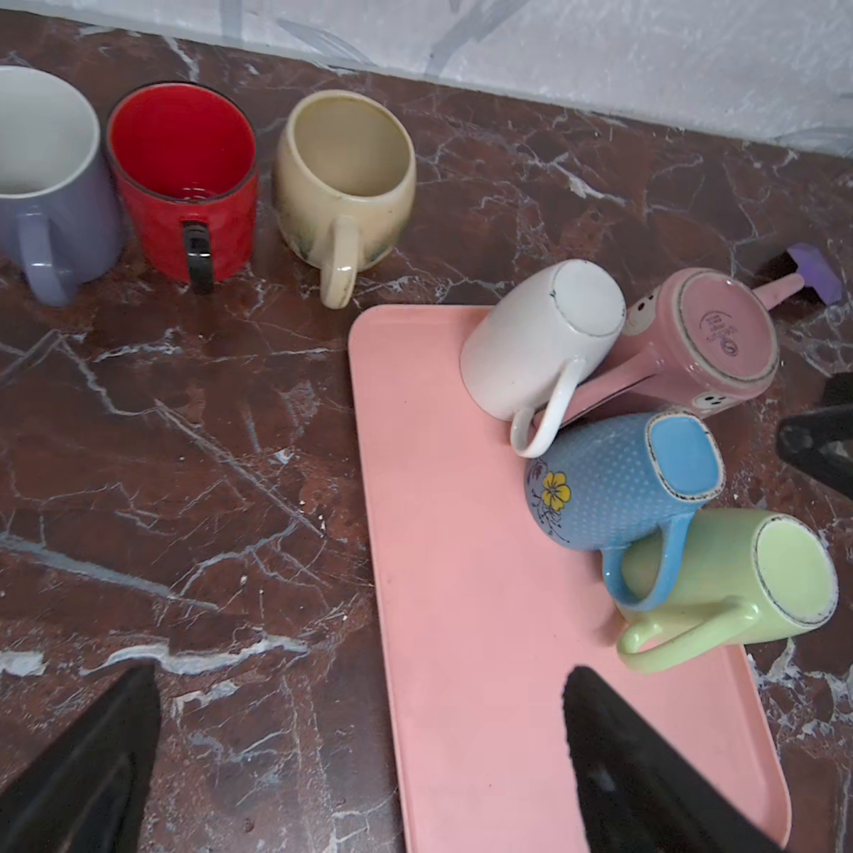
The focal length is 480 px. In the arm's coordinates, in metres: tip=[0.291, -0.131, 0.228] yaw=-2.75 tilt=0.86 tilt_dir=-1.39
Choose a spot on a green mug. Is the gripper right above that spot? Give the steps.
Green mug: pixel (755, 591)
Where the gripper would land: (277, 649)
Error right in the image ≈ 0.247 m
Error up in the image ≈ 0.026 m
Image right, in the arm's axes = (cos(yaw), sin(yaw)) = (cos(-2.75), sin(-2.75)) = (-0.924, -0.382)
Image up, in the arm's axes = (-sin(yaw), cos(yaw)) = (0.382, -0.924)
Move = error right × image right + error up × image up = 0.247 × (-0.924, -0.382) + 0.026 × (0.382, -0.924) = (-0.218, -0.118) m
Goal = tip + move = (0.291, -0.131) + (-0.218, -0.118) = (0.073, -0.249) m
Length of the move = √((-0.218)² + (-0.118)²) = 0.248 m
Lined up (within 0.02 m)? 0.248 ≥ 0.02, so no
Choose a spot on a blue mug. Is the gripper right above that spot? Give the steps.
Blue mug: pixel (628, 475)
Where the gripper would land: (277, 649)
Error right in the image ≈ 0.188 m
Error up in the image ≈ 0.087 m
Image right, in the arm's axes = (cos(yaw), sin(yaw)) = (cos(-2.75), sin(-2.75)) = (-0.924, -0.382)
Image up, in the arm's axes = (-sin(yaw), cos(yaw)) = (0.382, -0.924)
Move = error right × image right + error up × image up = 0.188 × (-0.924, -0.382) + 0.087 × (0.382, -0.924) = (-0.140, -0.152) m
Goal = tip + move = (0.291, -0.131) + (-0.140, -0.152) = (0.151, -0.283) m
Length of the move = √((-0.140)² + (-0.152)²) = 0.207 m
Lined up (within 0.02 m)? 0.207 ≥ 0.02, so no
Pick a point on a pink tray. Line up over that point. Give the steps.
Pink tray: pixel (495, 605)
Where the gripper would land: (277, 649)
Error right in the image ≈ 0.145 m
Error up in the image ≈ 0.022 m
Image right, in the arm's axes = (cos(yaw), sin(yaw)) = (cos(-2.75), sin(-2.75)) = (-0.924, -0.382)
Image up, in the arm's axes = (-sin(yaw), cos(yaw)) = (0.382, -0.924)
Move = error right × image right + error up × image up = 0.145 × (-0.924, -0.382) + 0.022 × (0.382, -0.924) = (-0.126, -0.076) m
Goal = tip + move = (0.291, -0.131) + (-0.126, -0.076) = (0.165, -0.207) m
Length of the move = √((-0.126)² + (-0.076)²) = 0.147 m
Lined up already (within 0.02 m)? 0.147 ≥ 0.02, so no
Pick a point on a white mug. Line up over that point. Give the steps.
White mug: pixel (542, 339)
Where the gripper would land: (277, 649)
Error right in the image ≈ 0.145 m
Error up in the image ≈ 0.166 m
Image right, in the arm's axes = (cos(yaw), sin(yaw)) = (cos(-2.75), sin(-2.75)) = (-0.924, -0.382)
Image up, in the arm's axes = (-sin(yaw), cos(yaw)) = (0.382, -0.924)
Move = error right × image right + error up × image up = 0.145 × (-0.924, -0.382) + 0.166 × (0.382, -0.924) = (-0.071, -0.209) m
Goal = tip + move = (0.291, -0.131) + (-0.071, -0.209) = (0.220, -0.340) m
Length of the move = √((-0.071)² + (-0.209)²) = 0.221 m
Lined up already (within 0.02 m)? 0.221 ≥ 0.02, so no
